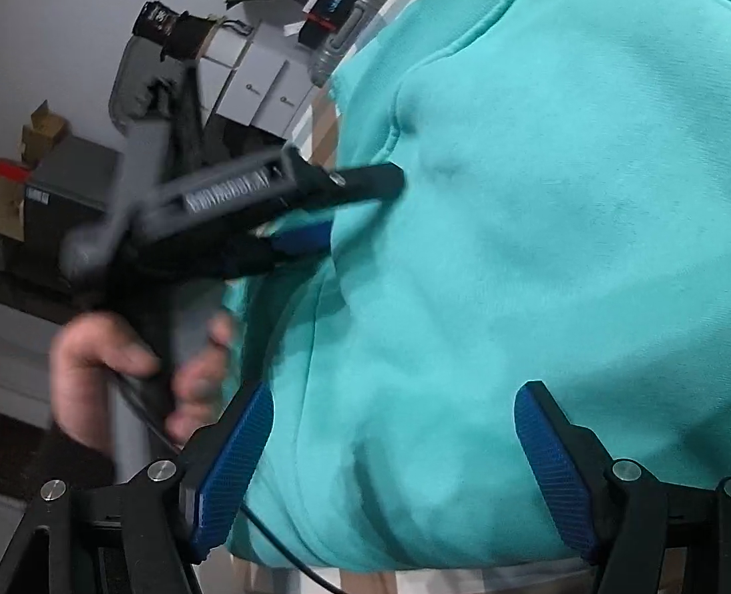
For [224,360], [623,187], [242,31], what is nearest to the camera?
[623,187]

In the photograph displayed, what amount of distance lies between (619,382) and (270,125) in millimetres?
1663

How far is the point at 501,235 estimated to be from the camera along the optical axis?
13.5 cm

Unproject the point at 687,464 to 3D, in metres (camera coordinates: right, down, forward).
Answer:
(0.082, 0.045, 0.076)

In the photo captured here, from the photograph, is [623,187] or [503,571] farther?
[503,571]

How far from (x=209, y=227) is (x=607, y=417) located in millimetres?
161

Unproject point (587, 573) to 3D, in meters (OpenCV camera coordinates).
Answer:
(0.084, 0.110, 0.118)

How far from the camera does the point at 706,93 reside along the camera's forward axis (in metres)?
0.074

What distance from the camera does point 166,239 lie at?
160 mm

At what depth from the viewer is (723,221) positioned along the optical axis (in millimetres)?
75

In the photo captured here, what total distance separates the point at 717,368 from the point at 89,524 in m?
0.150

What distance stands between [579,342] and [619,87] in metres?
0.080

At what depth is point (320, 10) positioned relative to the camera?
3.423 ft

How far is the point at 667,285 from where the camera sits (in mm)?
86

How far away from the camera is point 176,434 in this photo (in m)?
0.171

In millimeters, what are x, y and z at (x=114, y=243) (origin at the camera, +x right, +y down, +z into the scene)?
(-112, -22, 158)

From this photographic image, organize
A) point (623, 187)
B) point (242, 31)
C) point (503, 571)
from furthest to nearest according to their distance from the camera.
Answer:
point (242, 31) → point (503, 571) → point (623, 187)

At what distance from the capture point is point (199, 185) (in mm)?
162

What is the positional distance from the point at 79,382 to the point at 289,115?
1.544 meters

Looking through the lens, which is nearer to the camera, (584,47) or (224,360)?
(584,47)

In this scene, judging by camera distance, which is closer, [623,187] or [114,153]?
[623,187]

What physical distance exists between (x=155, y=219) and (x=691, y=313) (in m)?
0.190

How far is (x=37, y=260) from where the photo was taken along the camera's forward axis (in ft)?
5.960
